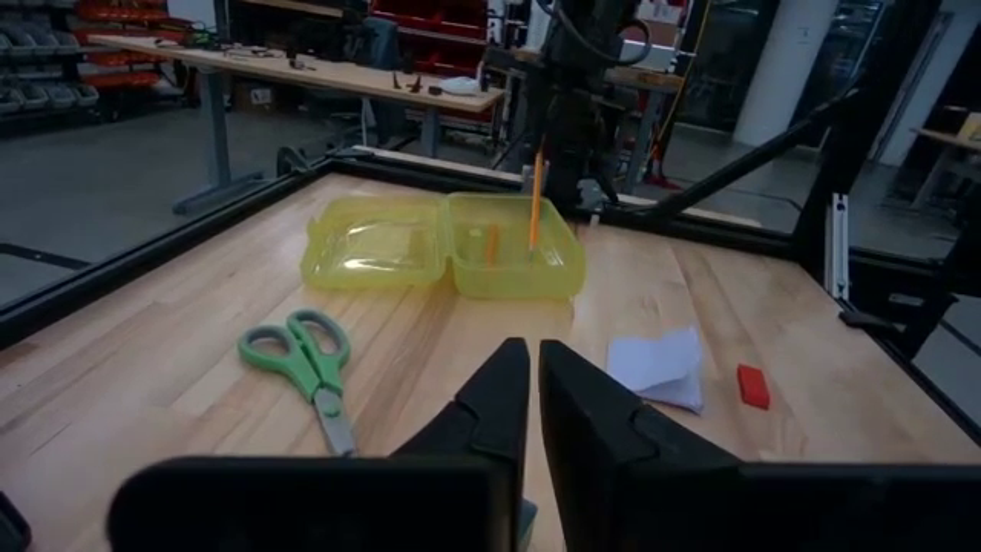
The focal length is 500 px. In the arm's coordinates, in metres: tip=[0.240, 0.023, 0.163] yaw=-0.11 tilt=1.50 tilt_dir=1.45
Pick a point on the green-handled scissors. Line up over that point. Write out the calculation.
Green-handled scissors: at (311, 367)
Going straight down, the gripper lands: below the image
Offset right in the image ≈ -0.125 m
Offset up in the image ≈ 0.219 m
Image right, in the arm's axes = (cos(yaw), sin(yaw)) = (cos(-0.11), sin(-0.11)) = (0.994, -0.110)
Image up, in the arm's axes = (-sin(yaw), cos(yaw)) = (0.110, 0.994)
Move = offset right × image right + offset up × image up = -0.125 × (0.994, -0.110) + 0.219 × (0.110, 0.994) = (-0.100, 0.231) m
New position = tip + move = (0.240, 0.023) + (-0.100, 0.231) = (0.140, 0.254) m
Distance to move = √((-0.100)² + 0.231²) = 0.252 m
Lined up to begin with (within 0.02 m)? 0.252 ≥ 0.02, so no
